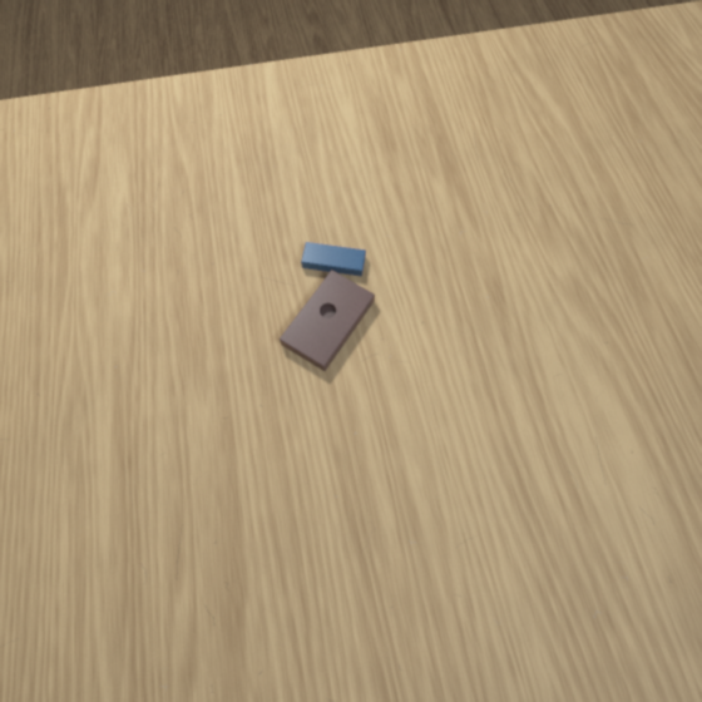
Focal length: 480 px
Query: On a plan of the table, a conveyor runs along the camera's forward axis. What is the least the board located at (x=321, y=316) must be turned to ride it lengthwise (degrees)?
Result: Approximately 33 degrees.
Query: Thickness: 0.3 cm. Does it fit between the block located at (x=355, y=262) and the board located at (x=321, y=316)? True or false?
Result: True.
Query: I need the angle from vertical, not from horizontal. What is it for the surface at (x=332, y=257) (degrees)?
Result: Approximately 90 degrees.
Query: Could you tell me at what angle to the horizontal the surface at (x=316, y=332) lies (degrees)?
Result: Approximately 0 degrees.
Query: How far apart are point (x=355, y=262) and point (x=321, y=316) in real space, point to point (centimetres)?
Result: Approximately 5.2 cm.
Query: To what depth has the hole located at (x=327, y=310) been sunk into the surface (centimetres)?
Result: Approximately 0.6 cm.
